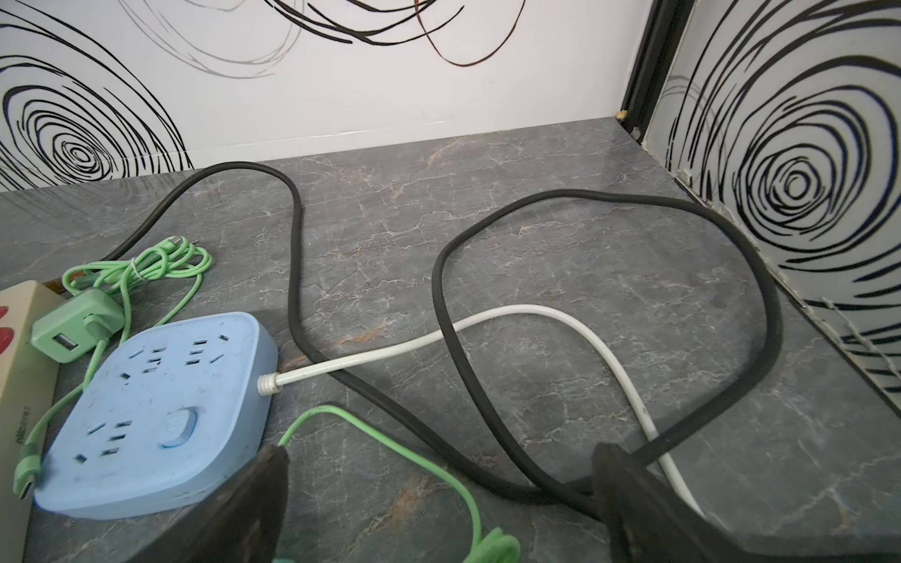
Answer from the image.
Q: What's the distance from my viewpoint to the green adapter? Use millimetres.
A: 213
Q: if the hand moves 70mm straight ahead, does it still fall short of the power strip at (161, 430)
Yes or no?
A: No
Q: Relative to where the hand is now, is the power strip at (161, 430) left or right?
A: left
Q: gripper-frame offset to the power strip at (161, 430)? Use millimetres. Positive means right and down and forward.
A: (-140, 45, 45)
